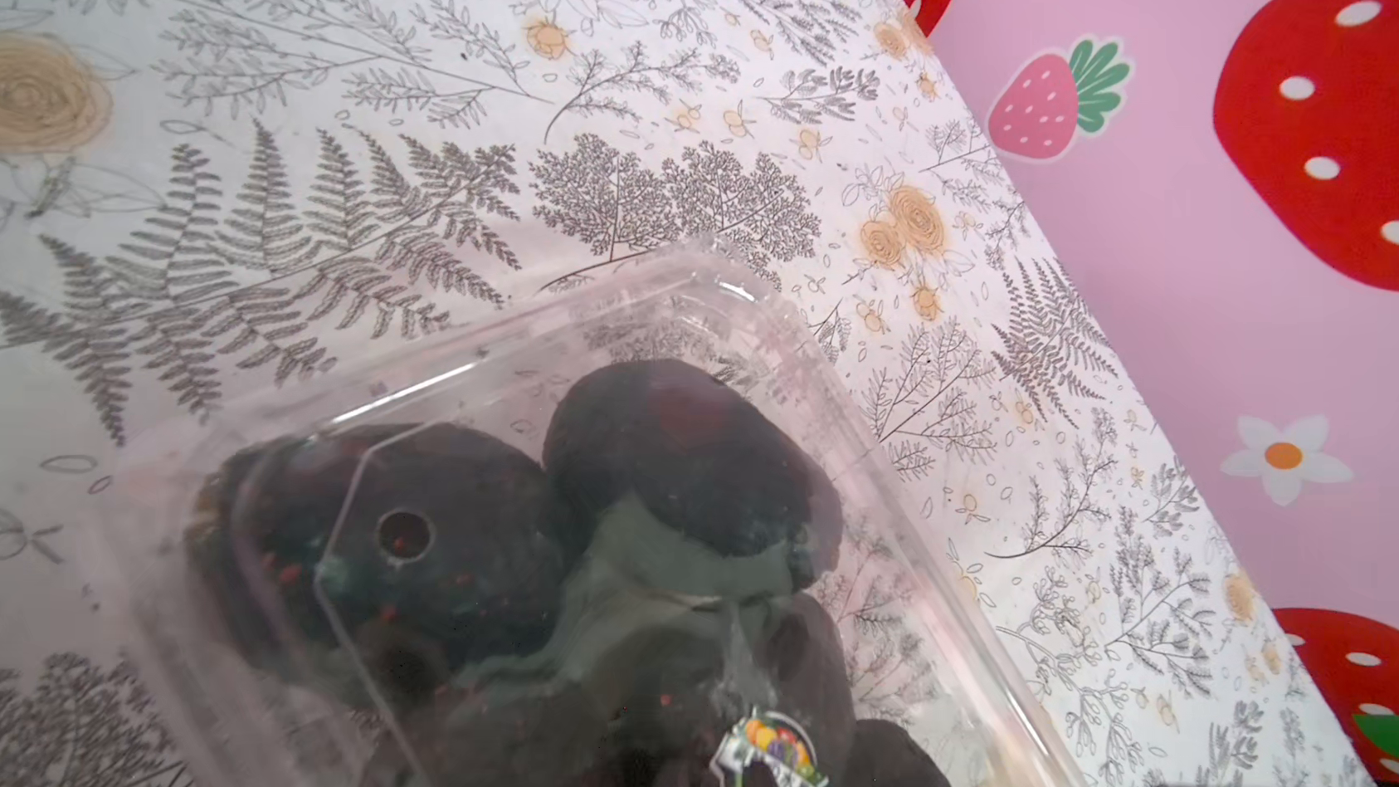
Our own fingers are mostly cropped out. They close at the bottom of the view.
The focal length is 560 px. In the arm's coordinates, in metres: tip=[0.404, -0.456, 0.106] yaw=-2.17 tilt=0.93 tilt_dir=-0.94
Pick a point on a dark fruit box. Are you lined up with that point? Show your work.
Dark fruit box: pixel (377, 557)
Spot straight below the gripper: (716, 780)
Offset right in the image: about -0.060 m
Offset up in the image: about 0.034 m
Image right, in the arm's axes = (cos(yaw), sin(yaw)) = (cos(-2.17), sin(-2.17)) = (-0.564, -0.826)
Image up, in the arm's axes = (-sin(yaw), cos(yaw)) = (0.826, -0.564)
Move = offset right * image right + offset up * image up = -0.060 * (-0.564, -0.826) + 0.034 * (0.826, -0.564) = (0.062, 0.030) m
Goal = tip + move = (0.404, -0.456) + (0.062, 0.030) = (0.466, -0.426) m
Distance to move = sqrt(0.062^2 + 0.030^2) = 0.069 m
Lined up (within 0.02 m)? 0.069 >= 0.02, so no
